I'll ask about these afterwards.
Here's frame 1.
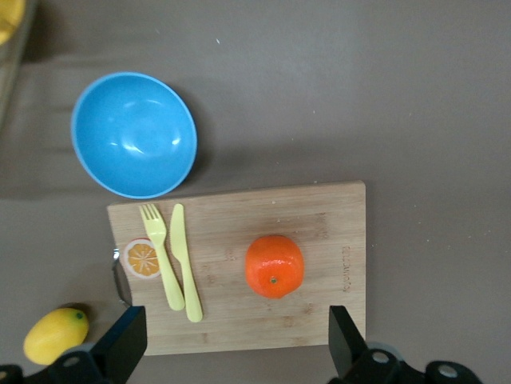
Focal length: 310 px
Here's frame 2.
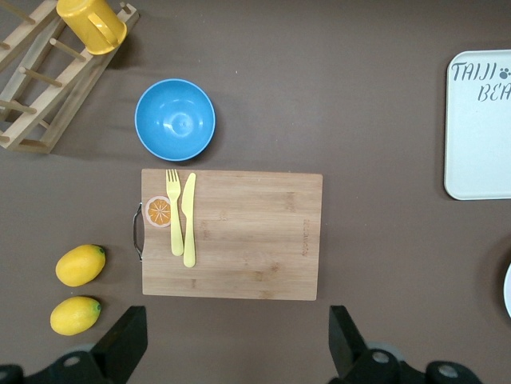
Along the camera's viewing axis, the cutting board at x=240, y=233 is 570 mm out.
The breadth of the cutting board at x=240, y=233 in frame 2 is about 324 mm.
